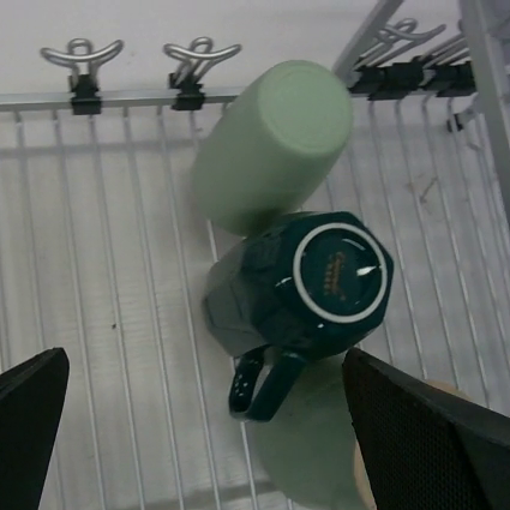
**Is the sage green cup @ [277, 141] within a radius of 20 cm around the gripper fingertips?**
yes

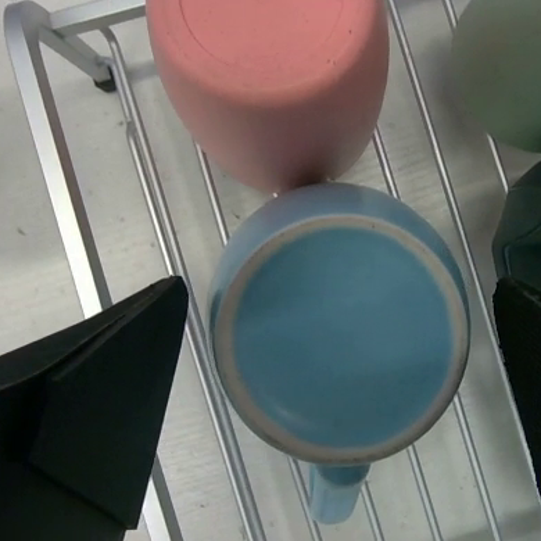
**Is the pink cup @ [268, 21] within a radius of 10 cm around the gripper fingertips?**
yes

